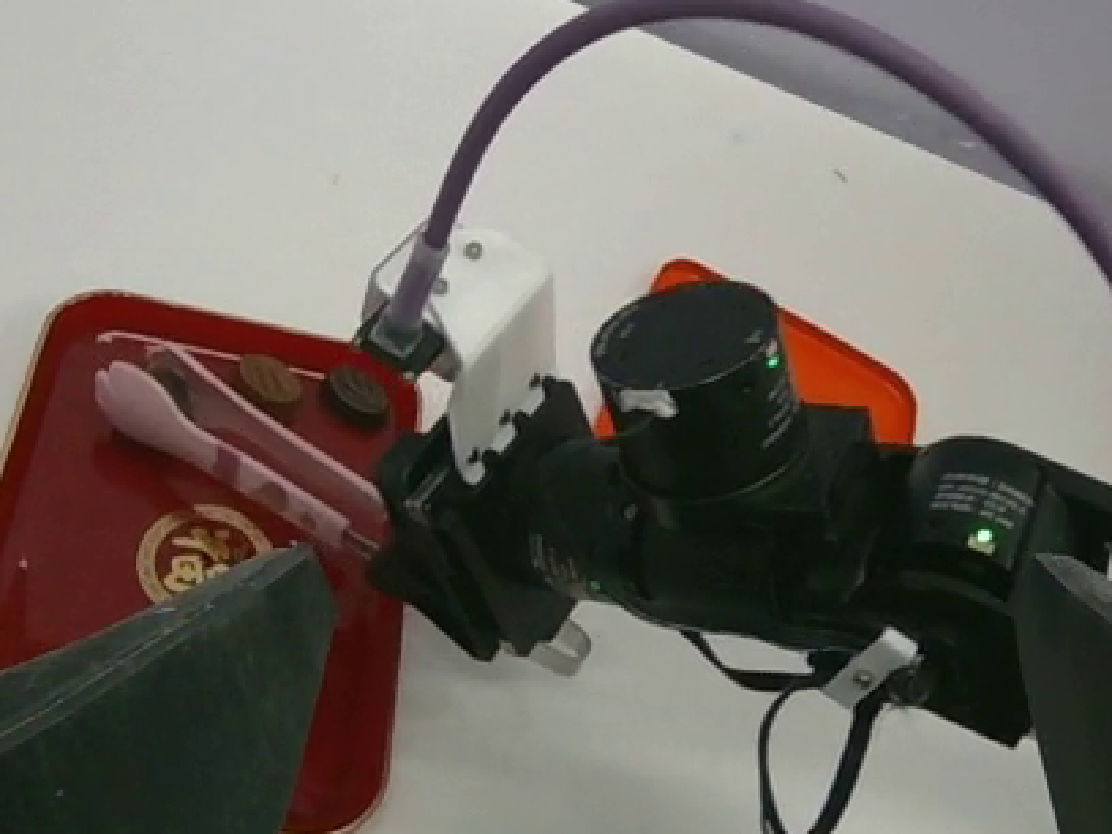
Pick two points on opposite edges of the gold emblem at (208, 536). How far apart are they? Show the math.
True size ≈ 5.0 cm
Opposite edges: (138, 571), (248, 517)
Size in pixels = √((248 − 138)² + (571 − 517)²) = 123 px
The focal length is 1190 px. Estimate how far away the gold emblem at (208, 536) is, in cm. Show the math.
Depth = focal length × true size / size in pixels = 1190 × 5.0 / 123 = 48.4 cm
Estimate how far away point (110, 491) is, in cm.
50.3
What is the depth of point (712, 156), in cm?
80.9
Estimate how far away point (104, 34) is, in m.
0.634
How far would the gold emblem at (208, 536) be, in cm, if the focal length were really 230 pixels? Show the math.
Depth = focal length × true size / size in pixels = 230 × 5.0 / 123 = 9.3 cm
